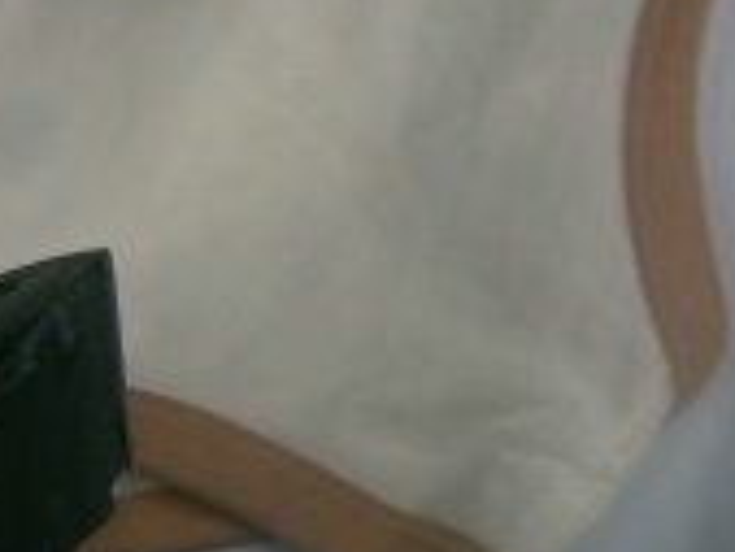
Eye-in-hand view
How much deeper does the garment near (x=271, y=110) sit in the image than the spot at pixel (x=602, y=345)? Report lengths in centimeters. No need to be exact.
3 cm more distance.
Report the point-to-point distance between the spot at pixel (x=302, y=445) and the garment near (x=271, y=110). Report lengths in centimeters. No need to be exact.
Looks like 7 cm.
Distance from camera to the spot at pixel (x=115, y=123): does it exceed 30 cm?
No
